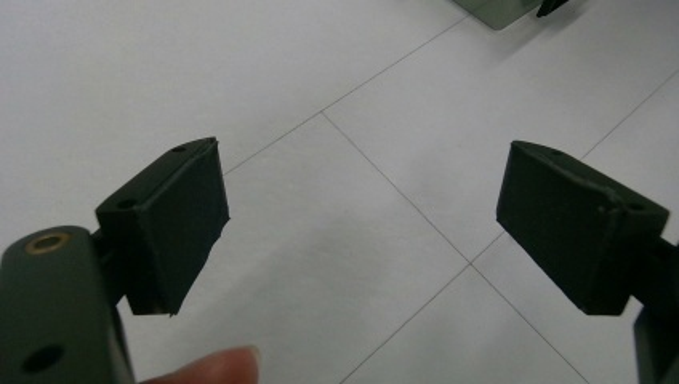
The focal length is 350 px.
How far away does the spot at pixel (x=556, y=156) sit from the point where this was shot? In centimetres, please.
8.1
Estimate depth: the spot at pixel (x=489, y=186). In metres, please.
0.144
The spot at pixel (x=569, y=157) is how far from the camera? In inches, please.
3.1
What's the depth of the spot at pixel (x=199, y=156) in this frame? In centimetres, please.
8.4
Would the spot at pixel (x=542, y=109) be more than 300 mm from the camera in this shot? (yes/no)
No
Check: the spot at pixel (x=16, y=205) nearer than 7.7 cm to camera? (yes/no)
No
